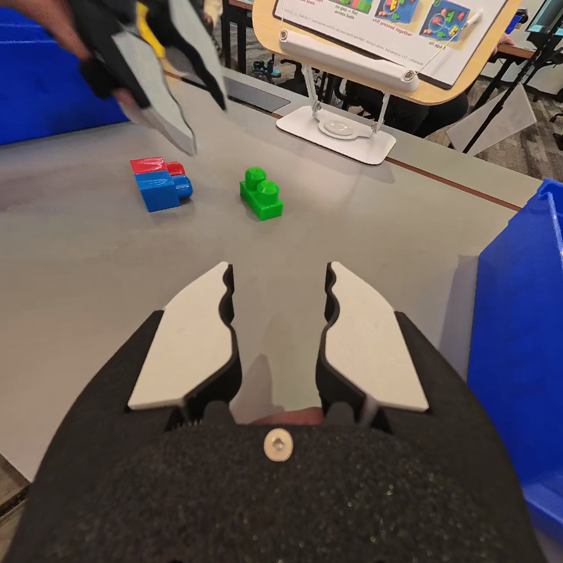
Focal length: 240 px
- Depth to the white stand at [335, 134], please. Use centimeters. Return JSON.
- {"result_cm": 47.0}
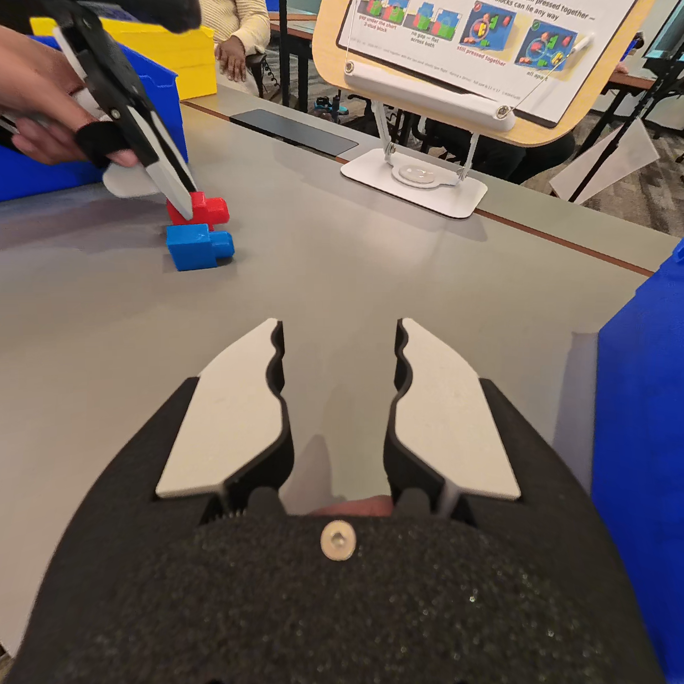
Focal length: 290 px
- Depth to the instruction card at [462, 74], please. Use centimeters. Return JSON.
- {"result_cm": 32.3}
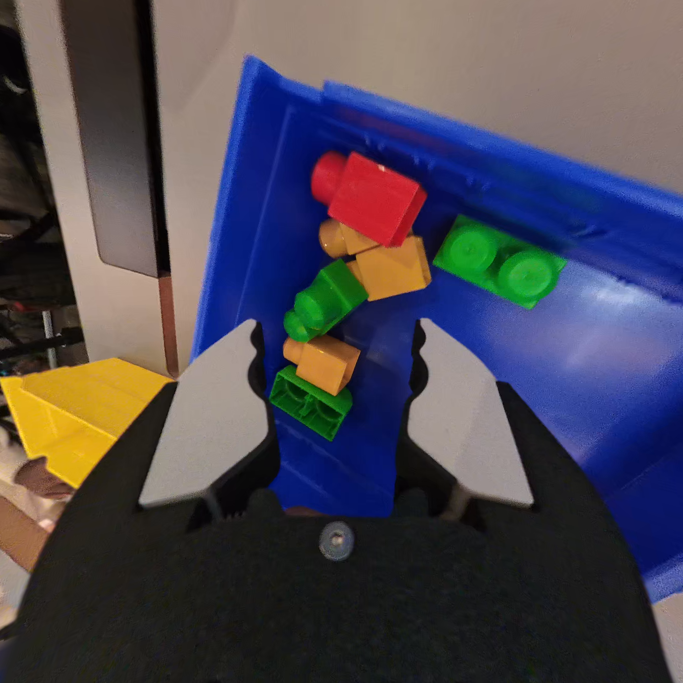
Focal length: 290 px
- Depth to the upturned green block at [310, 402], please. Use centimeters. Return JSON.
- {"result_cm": 23.6}
